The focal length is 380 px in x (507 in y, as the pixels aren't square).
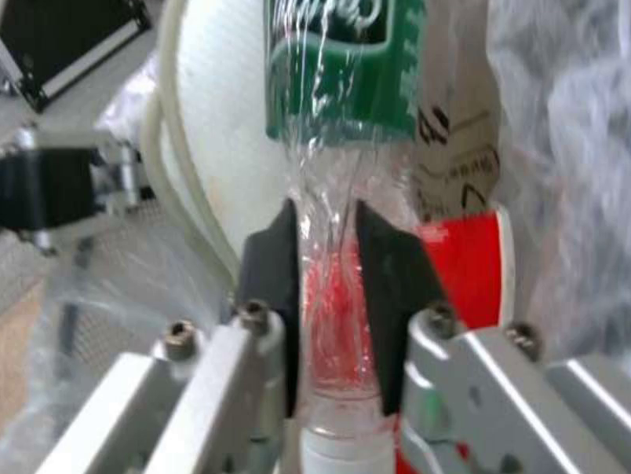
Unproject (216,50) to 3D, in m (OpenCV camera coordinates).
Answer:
(-0.037, -0.052, 0.139)

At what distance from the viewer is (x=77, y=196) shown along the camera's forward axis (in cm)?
14.4

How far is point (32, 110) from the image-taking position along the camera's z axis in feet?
4.039

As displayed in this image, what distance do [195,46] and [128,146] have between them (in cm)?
4.9

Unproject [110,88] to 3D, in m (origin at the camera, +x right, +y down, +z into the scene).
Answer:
(-0.668, -0.363, 1.196)

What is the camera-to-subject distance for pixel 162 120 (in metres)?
0.148

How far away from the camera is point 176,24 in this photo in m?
0.137

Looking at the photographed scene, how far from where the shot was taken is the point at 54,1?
1160mm

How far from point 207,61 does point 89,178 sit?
0.201 feet

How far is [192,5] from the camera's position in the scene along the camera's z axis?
0.136 meters

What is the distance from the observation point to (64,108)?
120.2cm

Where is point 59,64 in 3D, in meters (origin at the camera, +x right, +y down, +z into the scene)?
(-0.858, -0.434, 1.219)

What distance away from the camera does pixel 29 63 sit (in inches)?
45.73

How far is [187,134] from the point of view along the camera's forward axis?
0.480ft
